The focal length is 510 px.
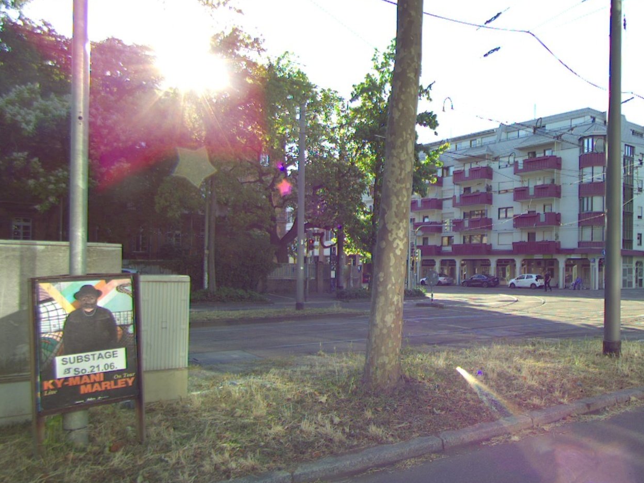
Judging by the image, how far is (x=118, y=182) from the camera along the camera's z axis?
30350 millimetres

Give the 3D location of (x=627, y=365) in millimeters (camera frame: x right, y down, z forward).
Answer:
(4046, 1573, 6336)

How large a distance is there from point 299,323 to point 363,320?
28.3 ft

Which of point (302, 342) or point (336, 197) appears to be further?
point (336, 197)

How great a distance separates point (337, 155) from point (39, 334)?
26127 millimetres

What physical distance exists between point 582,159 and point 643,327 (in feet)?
132

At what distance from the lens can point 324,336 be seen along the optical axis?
11088mm

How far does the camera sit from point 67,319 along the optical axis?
3639 millimetres

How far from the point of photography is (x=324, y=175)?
27.5 m

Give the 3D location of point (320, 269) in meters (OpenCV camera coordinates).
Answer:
(-0.03, 1.69, 31.89)

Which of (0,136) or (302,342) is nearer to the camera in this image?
(302,342)

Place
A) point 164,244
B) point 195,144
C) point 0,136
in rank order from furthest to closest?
point 164,244 → point 0,136 → point 195,144

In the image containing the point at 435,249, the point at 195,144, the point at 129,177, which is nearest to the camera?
the point at 195,144

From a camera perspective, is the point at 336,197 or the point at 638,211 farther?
the point at 638,211

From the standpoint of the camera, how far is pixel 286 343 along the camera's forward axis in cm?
1010

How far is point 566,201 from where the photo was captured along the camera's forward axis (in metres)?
49.6

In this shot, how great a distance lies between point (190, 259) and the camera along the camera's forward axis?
27525 millimetres

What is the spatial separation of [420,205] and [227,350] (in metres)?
56.6

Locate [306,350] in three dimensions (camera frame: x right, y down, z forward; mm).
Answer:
(-261, 1946, 9463)

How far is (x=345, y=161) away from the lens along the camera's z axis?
28.4m

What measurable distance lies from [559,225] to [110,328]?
5306cm

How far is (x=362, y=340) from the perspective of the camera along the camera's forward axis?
16.9 feet

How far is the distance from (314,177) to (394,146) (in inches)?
998
